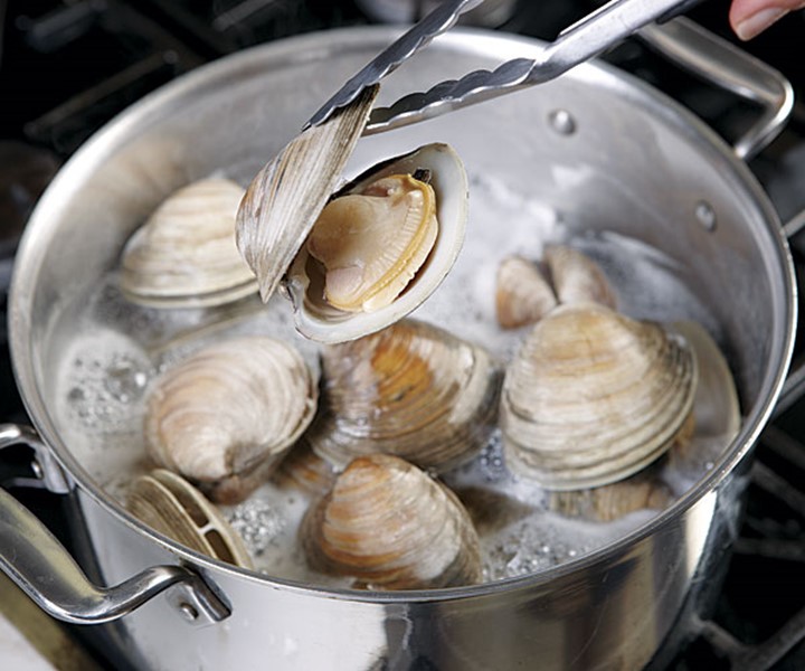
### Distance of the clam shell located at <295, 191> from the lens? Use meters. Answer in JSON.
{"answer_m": 0.571}

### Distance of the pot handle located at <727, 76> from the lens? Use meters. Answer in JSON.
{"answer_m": 0.690}

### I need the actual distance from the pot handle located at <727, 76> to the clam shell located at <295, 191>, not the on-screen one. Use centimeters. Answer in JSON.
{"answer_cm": 20.1}

